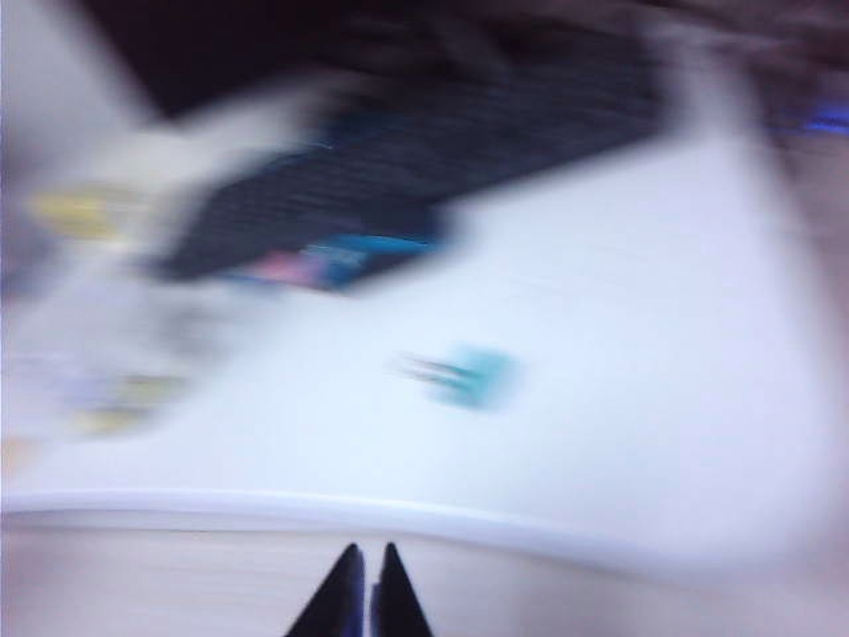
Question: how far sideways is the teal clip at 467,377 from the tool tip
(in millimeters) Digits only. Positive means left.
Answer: -21

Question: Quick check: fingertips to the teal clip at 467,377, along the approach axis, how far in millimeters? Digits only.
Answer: 149

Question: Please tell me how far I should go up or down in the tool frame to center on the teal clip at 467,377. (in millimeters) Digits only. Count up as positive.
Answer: -79

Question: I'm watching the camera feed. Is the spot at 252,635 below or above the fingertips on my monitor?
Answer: below

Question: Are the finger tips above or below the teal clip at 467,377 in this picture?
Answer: below

